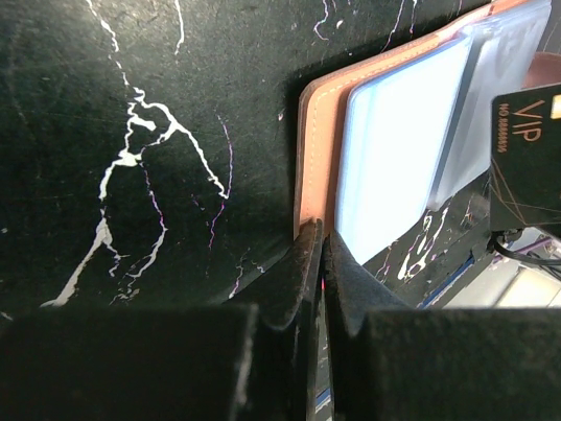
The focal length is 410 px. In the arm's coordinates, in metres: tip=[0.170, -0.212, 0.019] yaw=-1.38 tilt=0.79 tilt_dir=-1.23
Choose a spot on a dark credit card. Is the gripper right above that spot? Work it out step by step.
Dark credit card: pixel (541, 124)
Going straight down, the gripper lands at: (310, 225)
Gap right in the picture ≈ 0.088 m
Gap up in the picture ≈ 0.022 m
Picture right, in the arm's axes = (cos(yaw), sin(yaw)) = (cos(-1.38), sin(-1.38)) = (0.190, -0.982)
Picture up, in the arm's axes = (-sin(yaw), cos(yaw)) = (0.982, 0.190)
Move = gap right * picture right + gap up * picture up = 0.088 * (0.190, -0.982) + 0.022 * (0.982, 0.190) = (0.038, -0.082) m
New position = tip + move = (0.170, -0.212) + (0.038, -0.082) = (0.208, -0.294) m
Distance to move = sqrt(0.038^2 + (-0.082)^2) = 0.090 m
Lined up (within 0.02 m)? 0.090 >= 0.02, so no
